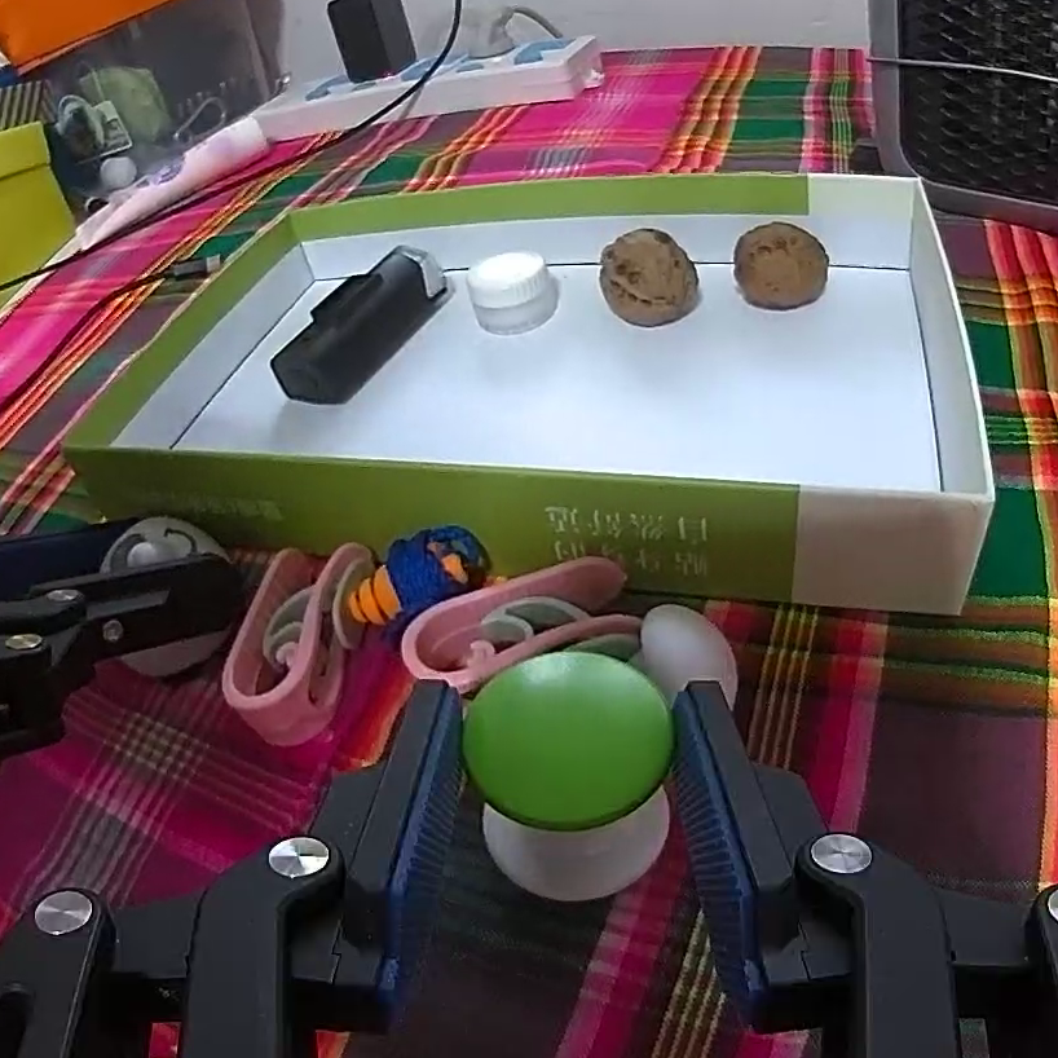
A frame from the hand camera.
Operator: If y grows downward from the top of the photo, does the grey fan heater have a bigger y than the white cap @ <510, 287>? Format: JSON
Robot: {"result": "no"}
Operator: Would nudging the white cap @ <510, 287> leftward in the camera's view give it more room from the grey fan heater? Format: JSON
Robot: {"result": "yes"}
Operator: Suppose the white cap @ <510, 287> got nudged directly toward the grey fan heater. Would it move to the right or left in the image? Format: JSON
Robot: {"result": "right"}
